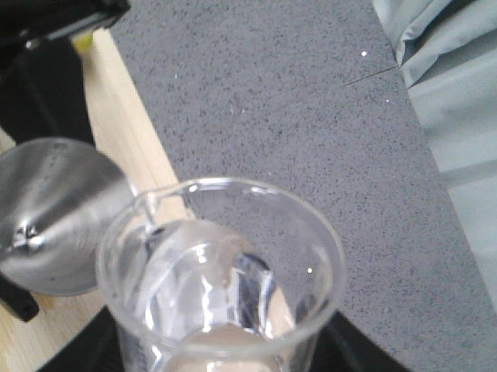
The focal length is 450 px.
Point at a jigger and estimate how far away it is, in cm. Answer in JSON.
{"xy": [47, 200], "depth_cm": 13.7}
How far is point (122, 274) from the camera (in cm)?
10.5
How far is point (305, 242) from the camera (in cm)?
42.0
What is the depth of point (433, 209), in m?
0.493
